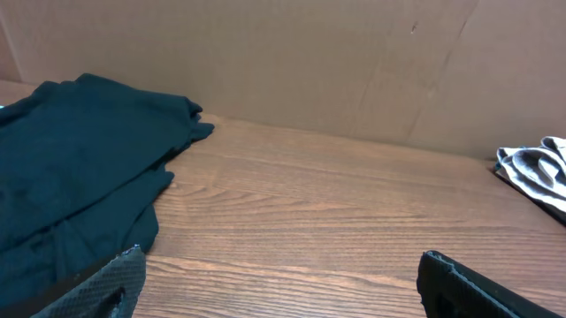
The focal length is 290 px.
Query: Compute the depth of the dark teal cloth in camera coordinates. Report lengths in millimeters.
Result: 332 mm or so.
